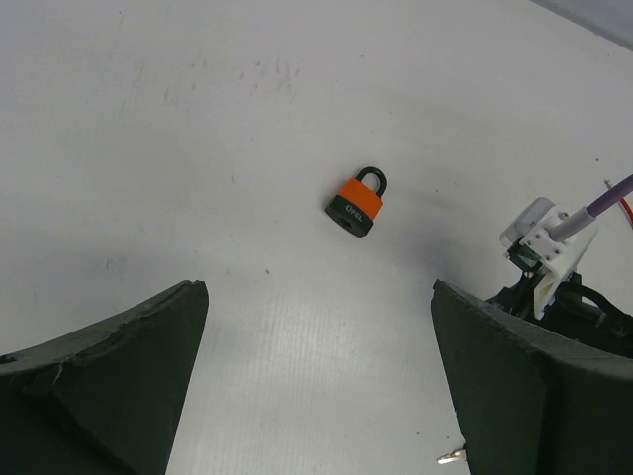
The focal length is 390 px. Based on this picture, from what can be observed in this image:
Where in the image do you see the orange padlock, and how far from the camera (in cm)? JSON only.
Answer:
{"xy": [357, 203], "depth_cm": 36.9}

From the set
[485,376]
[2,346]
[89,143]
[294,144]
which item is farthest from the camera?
[294,144]

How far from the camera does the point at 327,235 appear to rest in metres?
0.380

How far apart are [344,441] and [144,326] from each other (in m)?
0.313

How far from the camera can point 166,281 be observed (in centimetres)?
32.8

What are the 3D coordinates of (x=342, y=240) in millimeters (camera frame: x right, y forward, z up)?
(25, 384, 0)

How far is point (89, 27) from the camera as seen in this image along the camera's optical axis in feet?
1.107

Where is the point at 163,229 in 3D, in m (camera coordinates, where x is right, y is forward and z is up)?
(-0.132, 0.333, 0.011)

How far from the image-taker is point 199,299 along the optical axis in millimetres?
143

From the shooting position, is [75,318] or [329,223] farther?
[329,223]

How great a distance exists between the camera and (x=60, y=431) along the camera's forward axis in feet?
0.226

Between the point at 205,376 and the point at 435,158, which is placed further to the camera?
the point at 435,158

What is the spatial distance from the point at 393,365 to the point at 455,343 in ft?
0.911

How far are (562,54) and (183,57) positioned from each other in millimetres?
494

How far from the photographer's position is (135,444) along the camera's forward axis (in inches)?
3.76

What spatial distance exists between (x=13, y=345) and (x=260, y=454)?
21.3 centimetres

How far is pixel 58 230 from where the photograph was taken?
30.9 centimetres

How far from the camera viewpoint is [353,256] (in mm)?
385
